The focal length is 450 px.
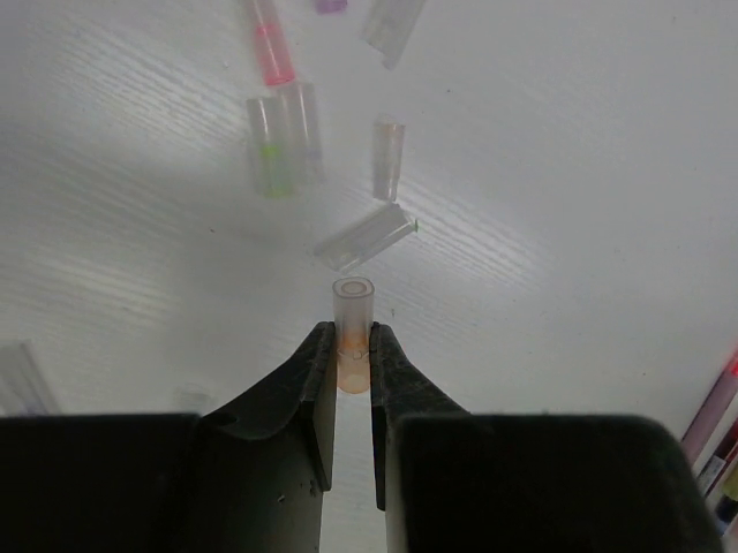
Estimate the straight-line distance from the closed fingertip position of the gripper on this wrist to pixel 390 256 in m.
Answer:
0.072

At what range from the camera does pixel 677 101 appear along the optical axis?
0.236 m

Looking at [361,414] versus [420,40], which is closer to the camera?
[420,40]

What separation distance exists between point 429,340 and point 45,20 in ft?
0.662

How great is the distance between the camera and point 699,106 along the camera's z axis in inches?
9.49

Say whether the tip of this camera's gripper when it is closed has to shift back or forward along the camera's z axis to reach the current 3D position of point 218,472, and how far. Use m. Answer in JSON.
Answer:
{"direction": "back", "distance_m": 0.105}

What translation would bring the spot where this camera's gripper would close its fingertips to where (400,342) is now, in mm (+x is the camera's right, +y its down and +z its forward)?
(20, 14, 77)

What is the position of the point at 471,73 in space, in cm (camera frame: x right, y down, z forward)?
(4.5, -9.5, 20.3)

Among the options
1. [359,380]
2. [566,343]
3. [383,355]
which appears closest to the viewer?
[383,355]

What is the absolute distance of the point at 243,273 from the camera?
19.7cm

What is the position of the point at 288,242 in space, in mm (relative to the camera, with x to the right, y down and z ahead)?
(-37, -18, 199)

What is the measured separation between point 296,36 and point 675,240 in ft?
0.762

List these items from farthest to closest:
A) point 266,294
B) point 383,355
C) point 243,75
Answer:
1. point 266,294
2. point 243,75
3. point 383,355

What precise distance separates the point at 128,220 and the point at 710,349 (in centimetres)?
34.1

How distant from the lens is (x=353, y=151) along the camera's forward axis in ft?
0.646

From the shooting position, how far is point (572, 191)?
0.761 feet

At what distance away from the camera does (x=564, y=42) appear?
21.1 cm

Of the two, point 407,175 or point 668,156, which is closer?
point 407,175

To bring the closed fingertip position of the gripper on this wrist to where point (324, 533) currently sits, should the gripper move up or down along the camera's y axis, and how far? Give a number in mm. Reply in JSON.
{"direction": "down", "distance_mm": 119}

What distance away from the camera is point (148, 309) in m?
0.190

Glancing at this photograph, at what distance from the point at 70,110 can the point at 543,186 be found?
8.19 inches

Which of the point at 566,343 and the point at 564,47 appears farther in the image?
the point at 566,343

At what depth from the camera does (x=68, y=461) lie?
0.032 meters

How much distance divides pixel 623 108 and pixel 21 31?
0.856 feet

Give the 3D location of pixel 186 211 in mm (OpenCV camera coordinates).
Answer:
(-76, -29, 184)

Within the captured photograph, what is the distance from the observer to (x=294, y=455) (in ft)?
0.216

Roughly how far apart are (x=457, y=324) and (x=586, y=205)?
9.3cm
